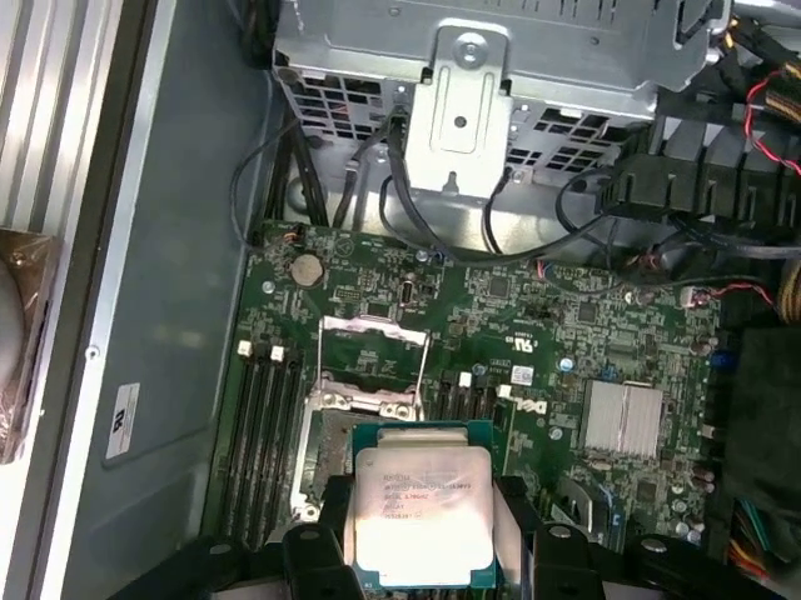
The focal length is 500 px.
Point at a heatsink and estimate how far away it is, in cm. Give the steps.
Pixel: (622, 416)
Opposite edges: (586, 413), (659, 424)
Size in pixels = sqrt((659 - 586)^2 + (424 - 413)^2) = 74 px
Actual size ≈ 4.5 cm
Distance = focal length * actual size / size in pixels = 500 * 4.5 / 74 = 30.4 cm
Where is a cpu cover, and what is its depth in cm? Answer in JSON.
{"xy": [376, 329], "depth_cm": 31.7}
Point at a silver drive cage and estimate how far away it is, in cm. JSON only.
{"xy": [463, 75], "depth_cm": 24.3}
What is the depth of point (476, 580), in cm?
15.5
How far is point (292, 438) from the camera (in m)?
0.312
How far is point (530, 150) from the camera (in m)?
0.306
